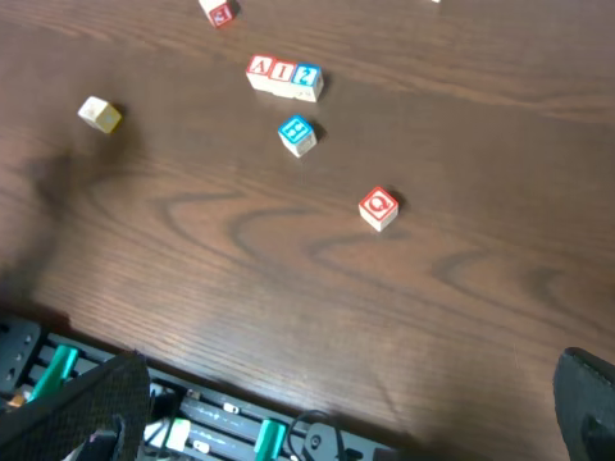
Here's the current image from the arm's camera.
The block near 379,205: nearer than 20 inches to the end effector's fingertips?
yes
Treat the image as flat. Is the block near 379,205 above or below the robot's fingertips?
above
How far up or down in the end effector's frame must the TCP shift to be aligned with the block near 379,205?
3.4 inches down
